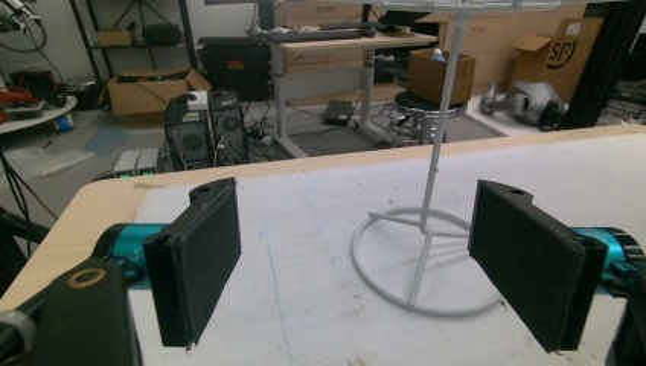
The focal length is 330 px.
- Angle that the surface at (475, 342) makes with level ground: 1°
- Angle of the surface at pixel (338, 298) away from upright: 90°
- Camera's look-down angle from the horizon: 31°
